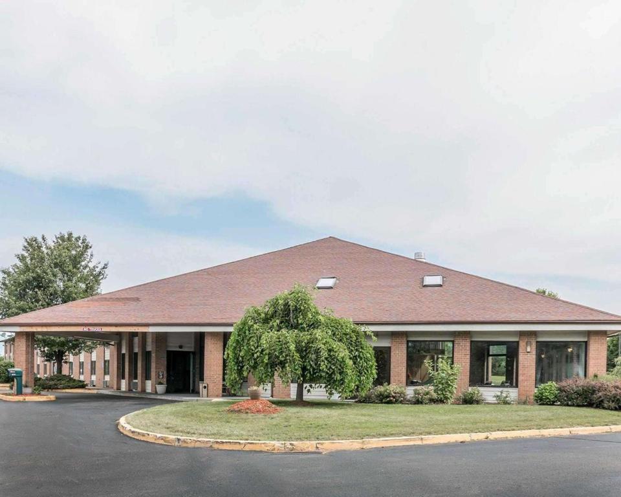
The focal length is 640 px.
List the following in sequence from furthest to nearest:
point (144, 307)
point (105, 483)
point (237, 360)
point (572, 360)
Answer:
point (144, 307), point (572, 360), point (237, 360), point (105, 483)

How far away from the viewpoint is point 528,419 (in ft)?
51.7

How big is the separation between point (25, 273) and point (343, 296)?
22035mm

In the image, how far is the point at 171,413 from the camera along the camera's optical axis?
55.5 ft

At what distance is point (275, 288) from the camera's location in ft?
92.8

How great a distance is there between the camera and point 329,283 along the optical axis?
28031 millimetres

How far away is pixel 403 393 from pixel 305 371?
15.2 ft

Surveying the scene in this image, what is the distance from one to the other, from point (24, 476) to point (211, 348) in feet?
52.4

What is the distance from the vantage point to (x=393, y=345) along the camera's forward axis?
2412 cm

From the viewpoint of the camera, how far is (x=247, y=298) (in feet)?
90.0

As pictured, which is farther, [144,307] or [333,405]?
[144,307]

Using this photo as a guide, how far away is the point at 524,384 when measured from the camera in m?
22.9

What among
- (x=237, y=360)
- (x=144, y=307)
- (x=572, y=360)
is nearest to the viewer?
(x=237, y=360)

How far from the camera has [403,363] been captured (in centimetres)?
2392

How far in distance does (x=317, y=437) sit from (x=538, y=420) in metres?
6.26

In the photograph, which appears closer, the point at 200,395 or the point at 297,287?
the point at 297,287

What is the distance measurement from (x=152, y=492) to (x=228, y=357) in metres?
11.5

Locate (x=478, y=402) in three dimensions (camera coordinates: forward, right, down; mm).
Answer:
(22078, 5803, 5333)

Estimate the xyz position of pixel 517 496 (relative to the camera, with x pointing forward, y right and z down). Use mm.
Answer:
(8188, 2658, 3172)

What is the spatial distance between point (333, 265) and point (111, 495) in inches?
883

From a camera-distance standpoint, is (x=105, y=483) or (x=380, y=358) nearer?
(x=105, y=483)

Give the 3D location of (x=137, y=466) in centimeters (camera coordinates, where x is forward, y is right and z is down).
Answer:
(1028, -279, 351)

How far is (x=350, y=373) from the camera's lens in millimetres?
18891
